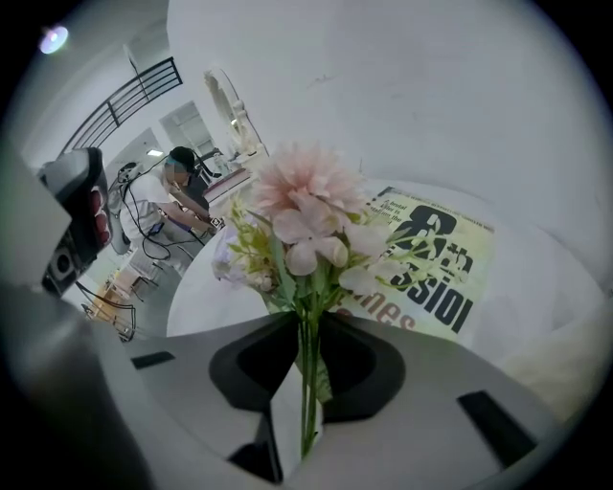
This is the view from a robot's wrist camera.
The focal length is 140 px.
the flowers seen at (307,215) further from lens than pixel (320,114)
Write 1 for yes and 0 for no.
0

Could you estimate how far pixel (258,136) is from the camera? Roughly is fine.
76 cm

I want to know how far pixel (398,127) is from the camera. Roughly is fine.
23 cm

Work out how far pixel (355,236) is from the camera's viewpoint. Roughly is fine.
10 cm

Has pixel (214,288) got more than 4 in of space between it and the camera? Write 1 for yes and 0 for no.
1

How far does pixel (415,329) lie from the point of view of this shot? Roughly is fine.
8 cm

